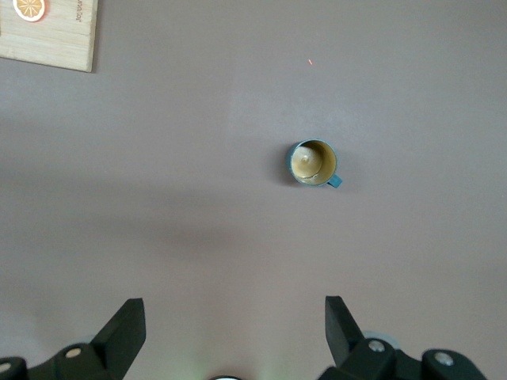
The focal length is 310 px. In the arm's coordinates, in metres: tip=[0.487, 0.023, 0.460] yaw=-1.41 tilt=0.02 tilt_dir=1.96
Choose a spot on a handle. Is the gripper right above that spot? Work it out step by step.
Handle: pixel (335, 181)
Where the gripper would land: (252, 193)
Gap right in the image ≈ 0.148 m
Gap up in the image ≈ 0.029 m
Image right, in the arm's axes = (cos(yaw), sin(yaw)) = (cos(-1.41), sin(-1.41)) = (0.160, -0.987)
Image up, in the arm's axes = (-sin(yaw), cos(yaw)) = (0.987, 0.160)
Move = gap right × image right + gap up × image up = 0.148 × (0.160, -0.987) + 0.029 × (0.987, 0.160) = (0.052, -0.141) m
Target = tip + move = (0.487, 0.023) + (0.052, -0.141) = (0.539, -0.118) m
Distance to move = √(0.052² + (-0.141)²) = 0.150 m
Lined up (within 0.02 m)? 0.150 ≥ 0.02, so no
